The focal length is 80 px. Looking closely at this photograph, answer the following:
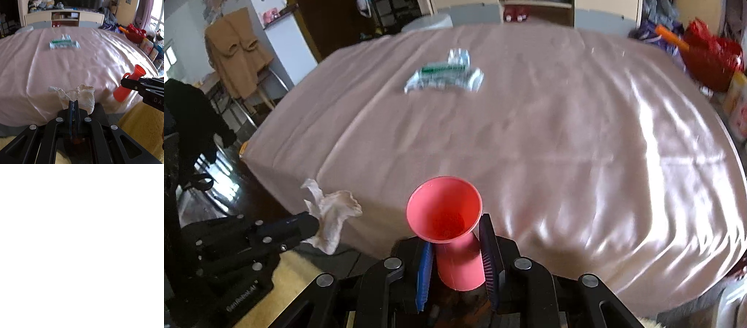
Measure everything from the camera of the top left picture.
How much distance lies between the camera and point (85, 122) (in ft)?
0.24

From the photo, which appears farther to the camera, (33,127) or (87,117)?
(87,117)

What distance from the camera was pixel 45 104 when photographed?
0.21 meters

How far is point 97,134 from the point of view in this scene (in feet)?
0.19

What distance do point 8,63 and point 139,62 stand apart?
571 mm

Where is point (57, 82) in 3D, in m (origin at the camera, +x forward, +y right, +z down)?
(0.205, -0.060, 0.002)

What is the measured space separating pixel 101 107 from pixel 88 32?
1.464ft

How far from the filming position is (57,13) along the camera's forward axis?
112.0 centimetres

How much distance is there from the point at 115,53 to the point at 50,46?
280 millimetres

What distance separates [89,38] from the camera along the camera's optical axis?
0.40m

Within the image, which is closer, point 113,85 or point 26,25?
point 113,85

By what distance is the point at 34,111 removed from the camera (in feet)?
0.73

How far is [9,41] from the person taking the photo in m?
0.33

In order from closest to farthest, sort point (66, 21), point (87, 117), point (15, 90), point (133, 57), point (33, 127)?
point (33, 127) → point (87, 117) → point (15, 90) → point (133, 57) → point (66, 21)

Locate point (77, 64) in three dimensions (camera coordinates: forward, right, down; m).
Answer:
(0.258, -0.014, -0.055)

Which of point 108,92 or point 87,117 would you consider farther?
point 108,92

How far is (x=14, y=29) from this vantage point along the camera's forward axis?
115.0 centimetres

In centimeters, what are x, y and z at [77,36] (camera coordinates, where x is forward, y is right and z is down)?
(39.8, -2.1, -23.5)

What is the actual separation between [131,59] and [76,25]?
58.00 inches

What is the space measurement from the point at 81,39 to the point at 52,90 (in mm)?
341

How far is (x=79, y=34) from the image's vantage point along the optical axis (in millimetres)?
425

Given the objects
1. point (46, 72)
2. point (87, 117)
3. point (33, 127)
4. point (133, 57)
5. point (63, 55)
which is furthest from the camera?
point (133, 57)

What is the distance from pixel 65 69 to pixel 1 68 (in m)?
0.24
